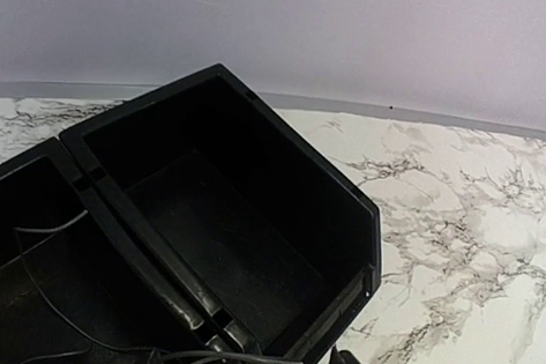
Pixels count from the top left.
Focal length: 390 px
Could you estimate how far the black compartment bin @ (256,229) is from the camera?
Options: 531 mm | 278 mm
278 mm

Measure longest side of the black compartment bin @ (256,229).
Options: 68 mm | 180 mm | 110 mm
180 mm

